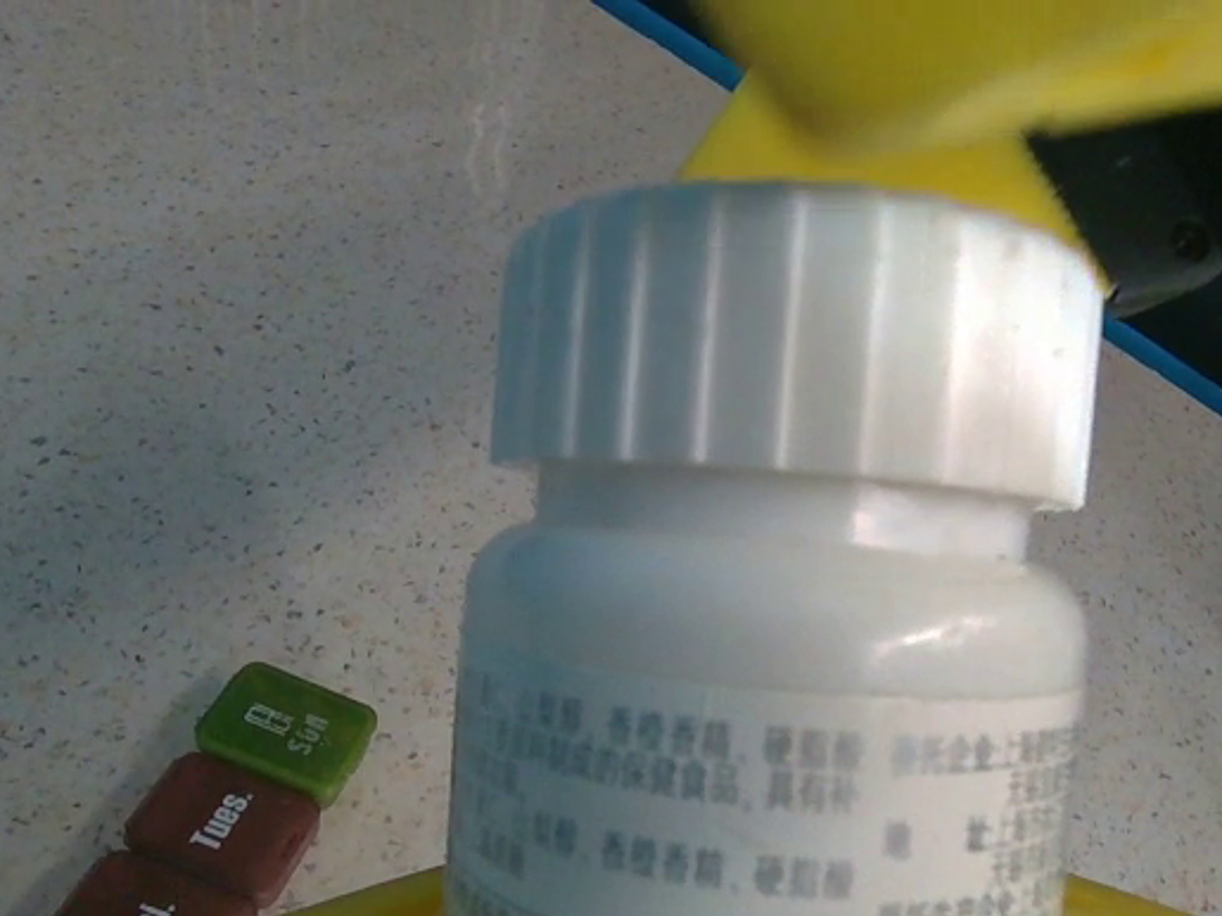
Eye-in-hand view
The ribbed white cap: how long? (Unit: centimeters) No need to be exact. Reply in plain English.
4 cm or so.
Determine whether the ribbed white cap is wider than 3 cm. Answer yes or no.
no
